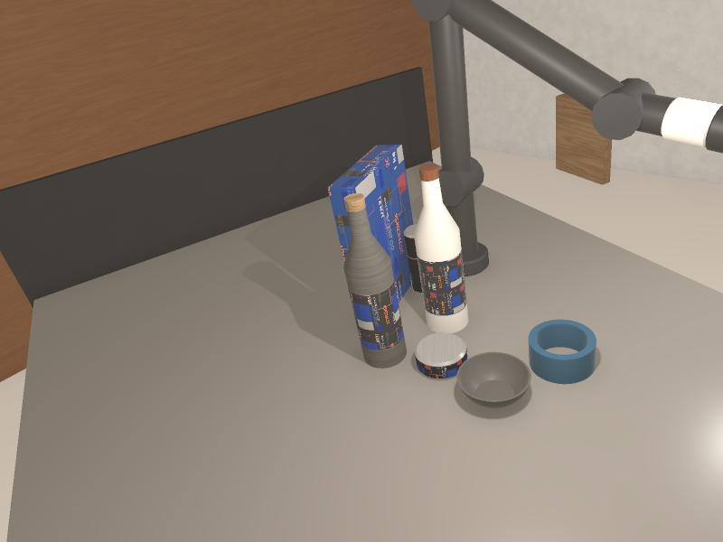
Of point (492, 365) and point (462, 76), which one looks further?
point (462, 76)

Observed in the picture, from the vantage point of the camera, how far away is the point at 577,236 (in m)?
1.209

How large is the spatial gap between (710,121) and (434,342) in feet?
1.673

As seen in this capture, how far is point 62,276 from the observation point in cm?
142.0

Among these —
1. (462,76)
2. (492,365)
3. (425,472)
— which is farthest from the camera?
(462,76)

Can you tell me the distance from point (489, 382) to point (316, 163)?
0.919 metres

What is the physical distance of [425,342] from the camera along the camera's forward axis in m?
0.938

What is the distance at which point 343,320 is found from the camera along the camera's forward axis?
1097 mm

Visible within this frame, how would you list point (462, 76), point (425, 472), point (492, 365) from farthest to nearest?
point (462, 76) > point (492, 365) > point (425, 472)

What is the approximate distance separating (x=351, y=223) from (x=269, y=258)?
0.570m

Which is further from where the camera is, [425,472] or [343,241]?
[343,241]

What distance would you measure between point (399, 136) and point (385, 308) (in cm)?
90.2

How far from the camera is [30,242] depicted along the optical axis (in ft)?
4.449

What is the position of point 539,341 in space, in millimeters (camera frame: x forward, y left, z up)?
(902, -284, -112)

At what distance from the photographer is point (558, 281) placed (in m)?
1.080

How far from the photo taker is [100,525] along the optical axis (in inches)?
30.72

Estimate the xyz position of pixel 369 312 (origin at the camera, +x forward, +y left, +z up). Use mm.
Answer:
(897, -12, -66)

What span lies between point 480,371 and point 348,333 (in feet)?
0.906

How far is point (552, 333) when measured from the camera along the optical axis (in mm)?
910

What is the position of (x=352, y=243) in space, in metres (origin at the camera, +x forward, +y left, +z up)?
(0.863, 0.013, 0.042)

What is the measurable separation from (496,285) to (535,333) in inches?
8.96

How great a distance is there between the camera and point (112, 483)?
2.763ft

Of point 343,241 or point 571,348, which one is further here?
point 343,241
